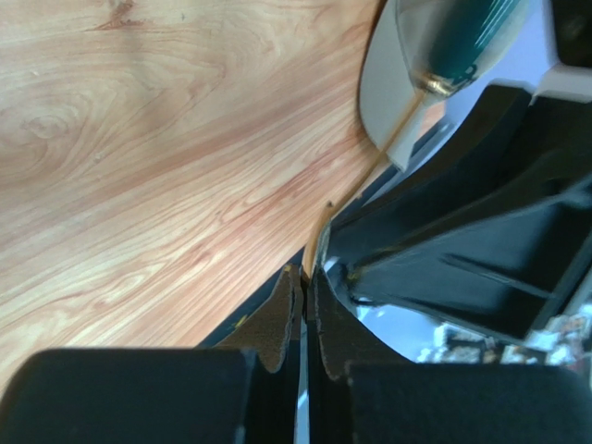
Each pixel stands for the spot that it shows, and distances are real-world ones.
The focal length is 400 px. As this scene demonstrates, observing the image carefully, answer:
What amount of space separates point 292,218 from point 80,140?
18.7 centimetres

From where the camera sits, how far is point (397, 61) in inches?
15.46

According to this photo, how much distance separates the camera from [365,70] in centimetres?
38.5

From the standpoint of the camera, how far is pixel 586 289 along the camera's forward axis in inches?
6.07

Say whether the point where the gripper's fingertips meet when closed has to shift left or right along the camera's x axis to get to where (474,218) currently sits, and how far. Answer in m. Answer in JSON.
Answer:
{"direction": "right", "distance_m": 0.061}

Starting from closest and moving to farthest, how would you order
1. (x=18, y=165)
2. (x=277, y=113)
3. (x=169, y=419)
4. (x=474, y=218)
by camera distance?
(x=169, y=419)
(x=474, y=218)
(x=18, y=165)
(x=277, y=113)

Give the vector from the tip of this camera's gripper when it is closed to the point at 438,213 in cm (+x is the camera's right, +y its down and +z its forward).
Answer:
(6.2, -2.4, 3.0)

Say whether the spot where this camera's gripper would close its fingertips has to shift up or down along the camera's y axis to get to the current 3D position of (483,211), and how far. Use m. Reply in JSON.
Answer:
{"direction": "up", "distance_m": 0.024}

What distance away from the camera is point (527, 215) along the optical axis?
14.2 cm

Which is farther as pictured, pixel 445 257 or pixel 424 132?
pixel 424 132

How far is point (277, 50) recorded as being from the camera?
285 mm

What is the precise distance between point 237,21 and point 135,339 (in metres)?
0.20

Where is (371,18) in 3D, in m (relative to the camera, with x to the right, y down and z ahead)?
(0.073, -0.197, 0.383)

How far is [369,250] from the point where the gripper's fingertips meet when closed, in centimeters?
3.9

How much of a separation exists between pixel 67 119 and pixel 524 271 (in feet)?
0.68

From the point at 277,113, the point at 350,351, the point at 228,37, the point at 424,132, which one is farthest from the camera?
the point at 424,132

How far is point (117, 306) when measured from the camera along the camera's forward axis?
0.22 metres

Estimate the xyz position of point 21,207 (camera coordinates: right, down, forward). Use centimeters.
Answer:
(-11.8, -0.6, 17.4)

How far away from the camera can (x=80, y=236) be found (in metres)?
0.20

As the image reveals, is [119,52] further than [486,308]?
Yes

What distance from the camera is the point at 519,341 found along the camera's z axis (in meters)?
0.15

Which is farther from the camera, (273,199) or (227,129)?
(273,199)

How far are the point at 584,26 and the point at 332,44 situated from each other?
0.21 meters

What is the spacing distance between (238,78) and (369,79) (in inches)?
6.83

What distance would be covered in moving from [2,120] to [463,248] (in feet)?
0.61

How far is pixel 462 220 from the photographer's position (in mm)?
143

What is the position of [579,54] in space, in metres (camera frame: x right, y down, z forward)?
(0.126, -0.075, 0.173)
